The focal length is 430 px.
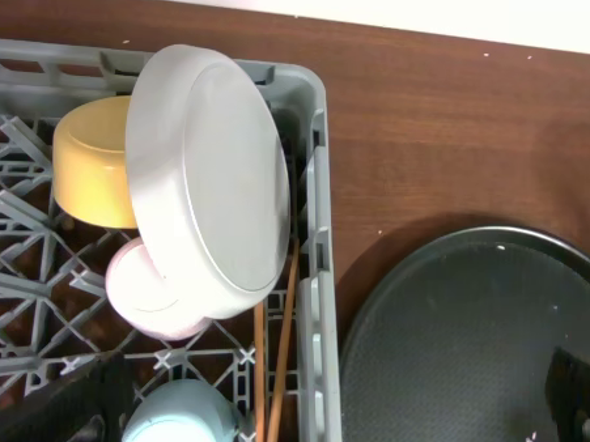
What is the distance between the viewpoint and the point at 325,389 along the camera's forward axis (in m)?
0.28

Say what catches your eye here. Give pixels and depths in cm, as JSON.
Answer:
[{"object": "yellow bowl", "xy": [90, 162], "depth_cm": 28.8}, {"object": "pale grey plate", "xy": [212, 202], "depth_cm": 24.6}, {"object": "pink cup", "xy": [148, 300], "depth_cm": 27.2}]

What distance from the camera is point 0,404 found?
1.118 ft

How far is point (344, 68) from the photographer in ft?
1.54

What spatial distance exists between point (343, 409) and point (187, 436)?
16.0 cm

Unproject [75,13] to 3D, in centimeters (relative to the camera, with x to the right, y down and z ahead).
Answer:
(-21.6, -20.6, 44.5)

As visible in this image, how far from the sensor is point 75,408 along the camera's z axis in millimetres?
81

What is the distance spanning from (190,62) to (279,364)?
238mm

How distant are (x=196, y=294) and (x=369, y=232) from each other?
22.0cm

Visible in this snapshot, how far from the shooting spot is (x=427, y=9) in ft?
1.51

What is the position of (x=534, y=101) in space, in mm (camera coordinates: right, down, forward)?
(295, -148, 492)

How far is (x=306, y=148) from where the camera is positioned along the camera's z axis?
36.9 centimetres

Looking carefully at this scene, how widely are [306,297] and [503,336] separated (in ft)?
0.70

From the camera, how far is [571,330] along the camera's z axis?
1.350ft

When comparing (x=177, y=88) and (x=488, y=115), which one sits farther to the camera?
(x=488, y=115)

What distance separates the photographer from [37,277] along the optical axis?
0.37 m

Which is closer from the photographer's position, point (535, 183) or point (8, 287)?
point (8, 287)

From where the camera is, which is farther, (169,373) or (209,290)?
(169,373)
